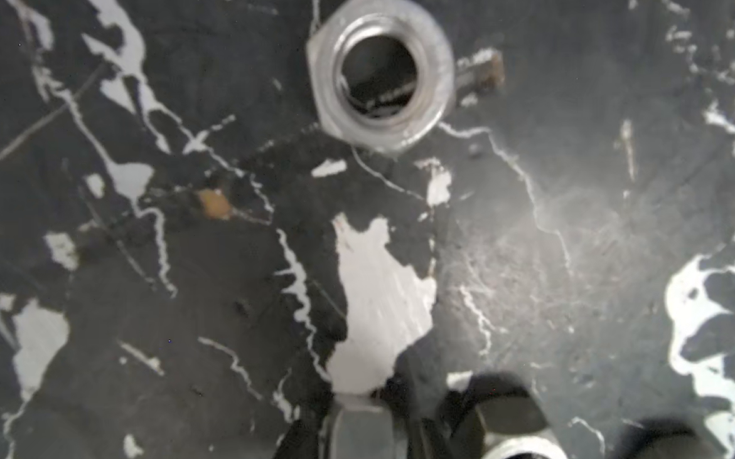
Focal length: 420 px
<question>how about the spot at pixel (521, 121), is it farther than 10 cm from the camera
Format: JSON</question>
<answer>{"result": false}</answer>
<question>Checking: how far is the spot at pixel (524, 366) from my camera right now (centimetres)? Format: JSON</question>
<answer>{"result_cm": 10.0}</answer>
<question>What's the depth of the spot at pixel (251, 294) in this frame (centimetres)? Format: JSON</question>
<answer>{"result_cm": 9.0}</answer>
